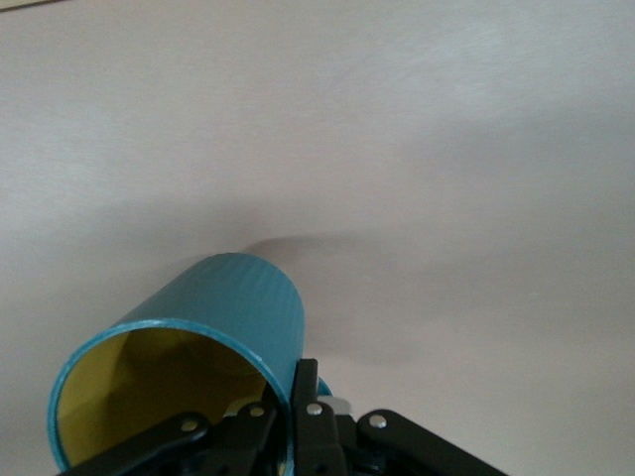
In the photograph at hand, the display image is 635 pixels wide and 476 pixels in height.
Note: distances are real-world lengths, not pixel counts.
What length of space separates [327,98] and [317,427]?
0.177 meters

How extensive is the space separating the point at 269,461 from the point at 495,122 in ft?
0.703

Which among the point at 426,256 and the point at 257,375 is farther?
the point at 426,256

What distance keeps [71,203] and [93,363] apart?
12.8 centimetres

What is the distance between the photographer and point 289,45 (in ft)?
0.706

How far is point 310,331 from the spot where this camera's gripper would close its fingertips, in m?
0.090

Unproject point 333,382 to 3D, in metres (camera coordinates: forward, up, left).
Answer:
(0.263, -0.098, -0.009)

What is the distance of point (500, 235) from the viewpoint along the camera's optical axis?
0.243 meters

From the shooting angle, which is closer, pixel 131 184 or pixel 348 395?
pixel 131 184

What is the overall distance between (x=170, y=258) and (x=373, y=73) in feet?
0.544

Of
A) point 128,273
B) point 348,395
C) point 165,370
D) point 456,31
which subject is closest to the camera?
point 165,370

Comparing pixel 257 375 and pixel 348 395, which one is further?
pixel 348 395

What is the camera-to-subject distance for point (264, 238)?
0.787 ft

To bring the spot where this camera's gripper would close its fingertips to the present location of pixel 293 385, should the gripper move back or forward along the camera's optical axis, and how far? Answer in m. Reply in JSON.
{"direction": "back", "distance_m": 0.026}

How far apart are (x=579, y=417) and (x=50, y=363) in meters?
0.371

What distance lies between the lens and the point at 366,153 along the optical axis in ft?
0.753

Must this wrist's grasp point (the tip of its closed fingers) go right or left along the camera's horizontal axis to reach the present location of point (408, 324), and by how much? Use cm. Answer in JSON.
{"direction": "right", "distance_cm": 7.0}

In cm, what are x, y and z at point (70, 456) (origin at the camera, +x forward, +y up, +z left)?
(12.9, -7.4, 8.4)

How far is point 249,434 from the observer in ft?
0.342

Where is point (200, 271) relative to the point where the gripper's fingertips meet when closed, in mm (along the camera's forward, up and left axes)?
(3, 46, 41)

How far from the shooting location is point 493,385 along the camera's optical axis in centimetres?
26.7

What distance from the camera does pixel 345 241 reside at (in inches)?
9.50

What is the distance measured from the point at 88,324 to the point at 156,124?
13.7 cm

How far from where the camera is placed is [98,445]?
141 mm

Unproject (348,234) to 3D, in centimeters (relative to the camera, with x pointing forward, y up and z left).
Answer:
(24.0, 0.3, -1.8)

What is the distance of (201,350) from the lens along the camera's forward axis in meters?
0.214

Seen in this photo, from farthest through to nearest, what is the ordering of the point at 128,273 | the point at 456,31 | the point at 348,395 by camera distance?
the point at 348,395 → the point at 128,273 → the point at 456,31
